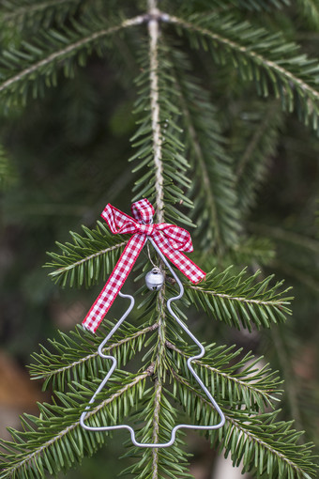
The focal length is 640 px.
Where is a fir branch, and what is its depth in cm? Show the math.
Location: (205, 162)
Opposite edges: (175, 49), (222, 250)
Size in the image = √((222 - 175)² + (250 - 49)²) = 206 px
Real size ≈ 12.5 cm
Depth = focal length × real size / size in the image = 640 × 12.5 / 206 = 38.8 cm
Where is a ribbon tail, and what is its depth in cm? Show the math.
Location: (114, 283)
Opposite edges: (87, 329), (142, 235)
Size in the image = √((142 - 87)² + (329 - 235)²) = 109 px
Real size ≈ 5.0 cm
Depth = focal length × real size / size in the image = 640 × 5.0 / 109 = 29.4 cm
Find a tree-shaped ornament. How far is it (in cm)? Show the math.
Location: (153, 280)
Opposite edges: (144, 199), (149, 445)
Size in the image = √((149 - 144)² + (445 - 199)²) = 246 px
Real size ≈ 11.4 cm
Depth = focal length × real size / size in the image = 640 × 11.4 / 246 = 29.7 cm
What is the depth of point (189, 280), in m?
0.305
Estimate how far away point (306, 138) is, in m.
0.510
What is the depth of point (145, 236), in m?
0.302
